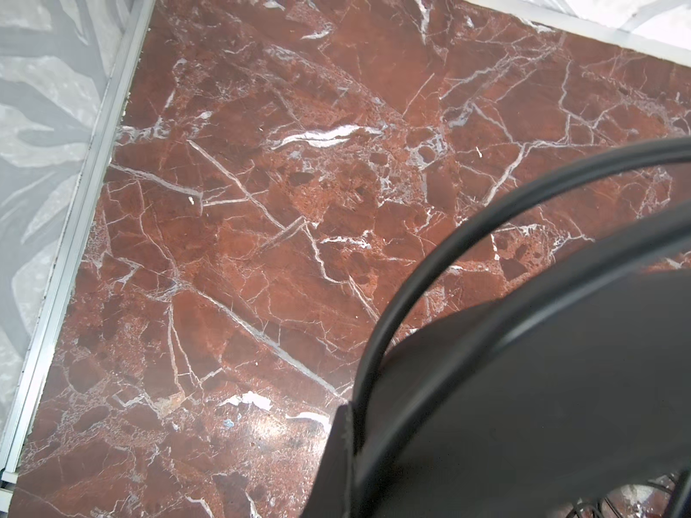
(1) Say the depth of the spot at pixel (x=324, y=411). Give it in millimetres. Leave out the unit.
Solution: 317
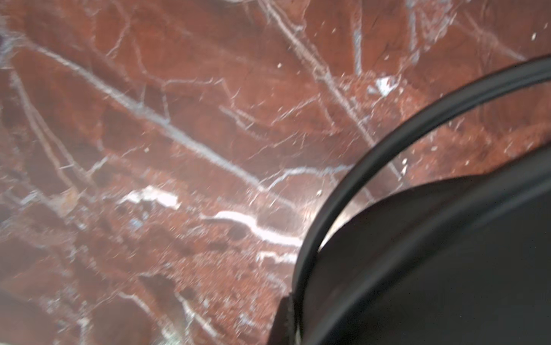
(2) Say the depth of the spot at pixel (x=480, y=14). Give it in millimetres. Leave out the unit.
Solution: 124
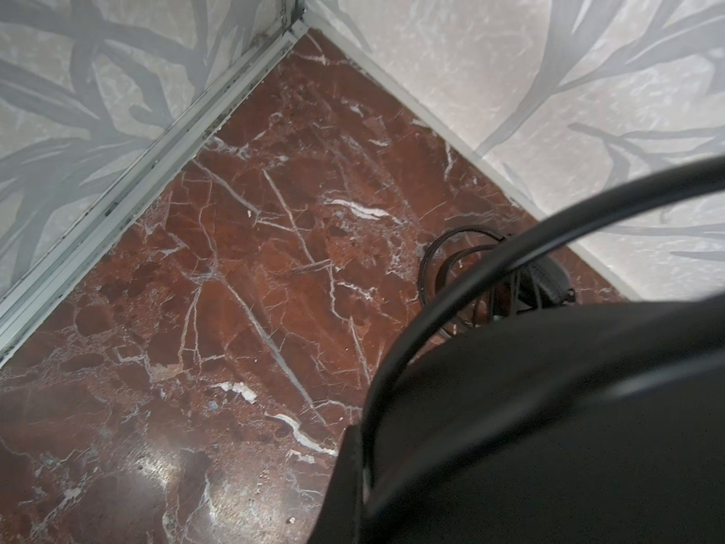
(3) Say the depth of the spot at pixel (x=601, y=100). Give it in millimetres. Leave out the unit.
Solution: 378
